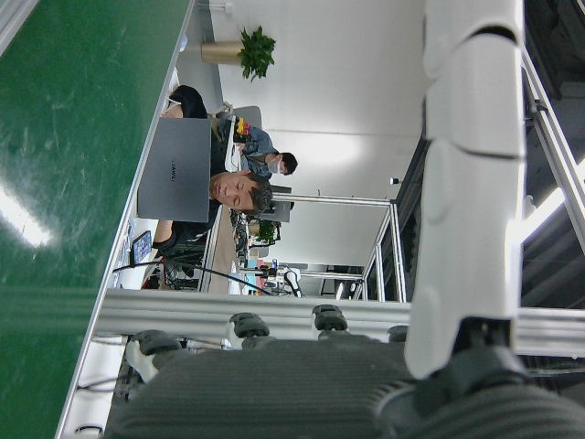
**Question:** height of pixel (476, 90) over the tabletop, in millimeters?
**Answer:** 233

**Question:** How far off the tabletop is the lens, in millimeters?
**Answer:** 201

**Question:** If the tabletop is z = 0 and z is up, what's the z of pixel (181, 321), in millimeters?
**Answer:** 57

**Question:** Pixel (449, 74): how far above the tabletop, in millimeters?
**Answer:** 230

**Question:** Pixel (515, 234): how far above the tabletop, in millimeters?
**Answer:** 238

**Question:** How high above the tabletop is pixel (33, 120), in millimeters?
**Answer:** 0

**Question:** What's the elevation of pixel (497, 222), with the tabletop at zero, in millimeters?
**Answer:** 235

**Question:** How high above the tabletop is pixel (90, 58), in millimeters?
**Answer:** 0

